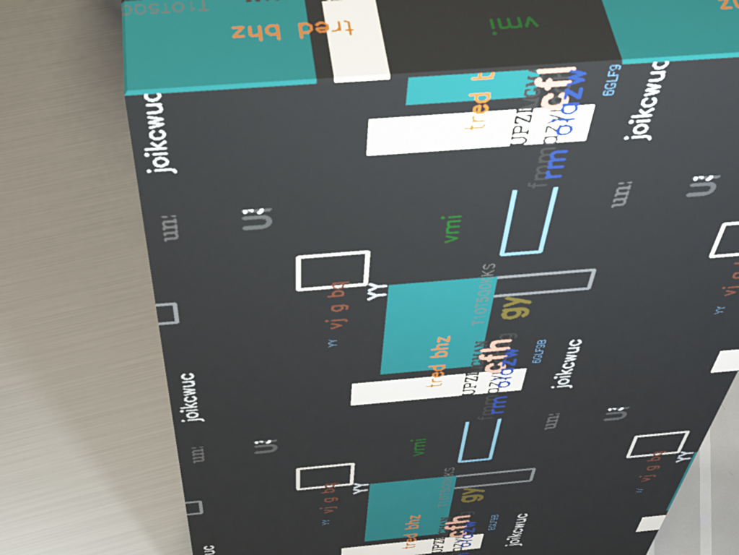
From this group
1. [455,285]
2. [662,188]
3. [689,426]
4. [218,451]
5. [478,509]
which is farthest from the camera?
[478,509]

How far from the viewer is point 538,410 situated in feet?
1.530

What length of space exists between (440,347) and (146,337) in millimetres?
262

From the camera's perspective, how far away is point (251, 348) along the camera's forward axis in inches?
16.18

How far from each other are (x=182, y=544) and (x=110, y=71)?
298 millimetres

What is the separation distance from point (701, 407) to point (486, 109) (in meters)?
0.192

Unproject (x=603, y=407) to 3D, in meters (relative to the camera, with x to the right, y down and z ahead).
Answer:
(0.083, 0.046, 0.471)

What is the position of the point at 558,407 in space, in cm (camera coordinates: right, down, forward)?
(6.7, 4.6, 46.7)

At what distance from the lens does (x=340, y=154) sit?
1.126 ft

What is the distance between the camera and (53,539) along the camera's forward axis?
0.585 metres

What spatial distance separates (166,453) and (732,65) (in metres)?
0.360

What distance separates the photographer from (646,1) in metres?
0.343

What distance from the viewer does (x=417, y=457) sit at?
48.3cm

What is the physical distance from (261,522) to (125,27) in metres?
0.239

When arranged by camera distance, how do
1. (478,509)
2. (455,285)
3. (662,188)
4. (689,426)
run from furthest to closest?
(478,509)
(689,426)
(455,285)
(662,188)

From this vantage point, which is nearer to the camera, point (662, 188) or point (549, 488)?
point (662, 188)

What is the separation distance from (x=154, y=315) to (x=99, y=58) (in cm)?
18.5

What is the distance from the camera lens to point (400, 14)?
0.336 m

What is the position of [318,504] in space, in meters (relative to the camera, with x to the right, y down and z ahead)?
(-0.019, 0.086, 0.503)

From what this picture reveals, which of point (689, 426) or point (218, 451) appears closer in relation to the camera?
point (218, 451)

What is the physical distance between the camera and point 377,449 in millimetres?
474

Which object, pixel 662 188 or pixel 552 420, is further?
pixel 552 420

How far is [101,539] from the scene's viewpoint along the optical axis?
58.6 centimetres
